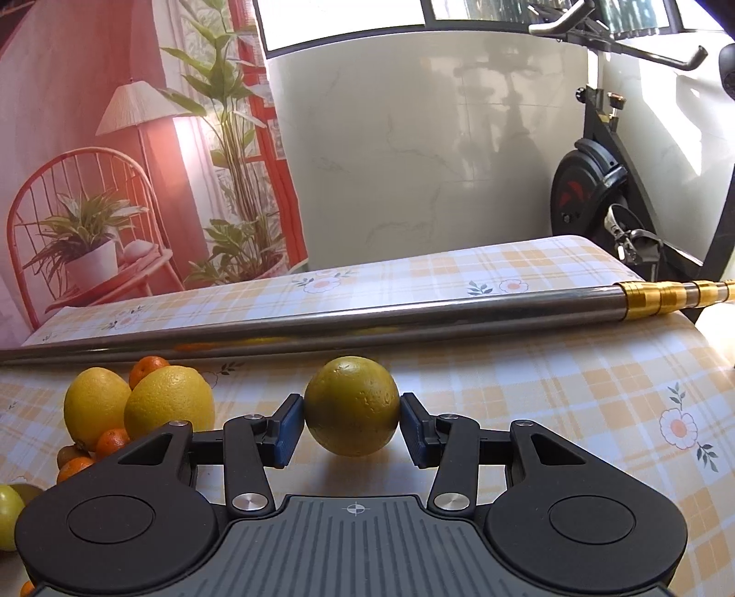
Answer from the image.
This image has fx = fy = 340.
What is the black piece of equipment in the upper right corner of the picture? An exercise bike
Pick the farther one: the spot at pixel (537, 366) or the round olive-green fruit seen at (351, 407). Format: JSON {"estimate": "spot at pixel (537, 366)"}
i need the depth for the long steel pole seen at (368, 316)
[metres] Format: JSON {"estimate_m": 0.231}
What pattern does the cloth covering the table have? The cloth has a pale plaid pattern decorated with flowers and leaves.
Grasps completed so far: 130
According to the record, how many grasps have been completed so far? A total of 130 grasps have been completed so far.
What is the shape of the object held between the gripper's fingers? Round, like a ball
Compute the depth of the spot at pixel (199, 554) in camera coordinates. [metres] Format: JSON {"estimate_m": 0.042}
